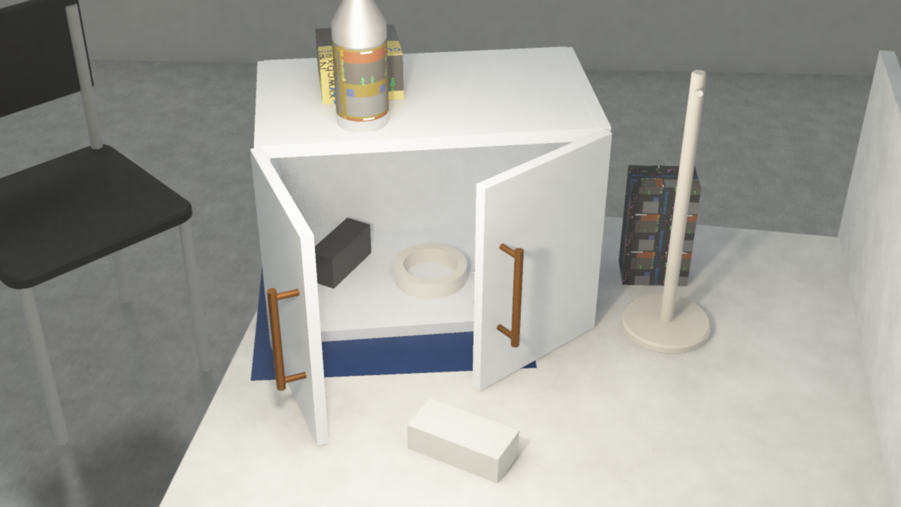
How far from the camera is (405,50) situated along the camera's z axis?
426.7 cm

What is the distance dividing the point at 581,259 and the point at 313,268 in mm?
397

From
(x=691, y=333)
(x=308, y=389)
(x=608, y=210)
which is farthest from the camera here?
(x=608, y=210)

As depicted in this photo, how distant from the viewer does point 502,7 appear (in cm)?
416.0

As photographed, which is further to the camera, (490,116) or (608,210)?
(608,210)

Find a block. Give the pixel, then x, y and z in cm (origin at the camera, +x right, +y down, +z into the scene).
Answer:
(342, 252), at (-15.1, -0.1, 164.6)

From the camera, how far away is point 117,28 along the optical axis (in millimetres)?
4262

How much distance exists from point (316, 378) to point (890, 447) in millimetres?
671

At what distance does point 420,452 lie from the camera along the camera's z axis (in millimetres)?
1405

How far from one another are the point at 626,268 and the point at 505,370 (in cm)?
27.4

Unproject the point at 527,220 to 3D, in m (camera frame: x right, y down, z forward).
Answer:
(0.092, -0.039, 1.405)

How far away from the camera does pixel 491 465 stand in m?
1.355

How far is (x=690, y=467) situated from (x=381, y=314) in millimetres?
466

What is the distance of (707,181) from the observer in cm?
362.8

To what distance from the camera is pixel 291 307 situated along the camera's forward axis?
137.3 cm

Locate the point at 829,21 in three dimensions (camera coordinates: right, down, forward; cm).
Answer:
(133.0, -81.4, 414.3)

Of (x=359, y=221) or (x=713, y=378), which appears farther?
(x=359, y=221)

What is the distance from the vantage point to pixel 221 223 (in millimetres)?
3418
